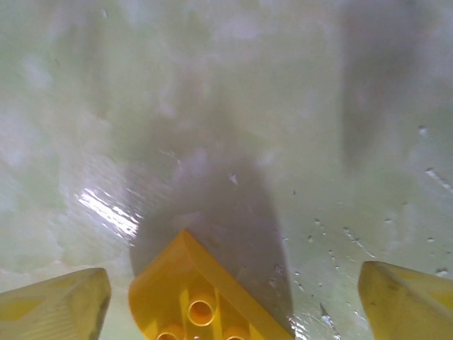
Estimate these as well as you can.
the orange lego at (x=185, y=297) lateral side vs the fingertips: Left.
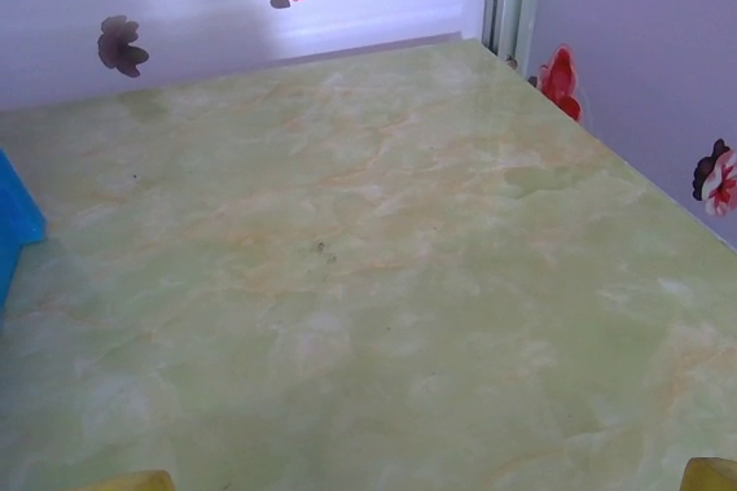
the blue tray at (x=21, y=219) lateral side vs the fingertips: Left.
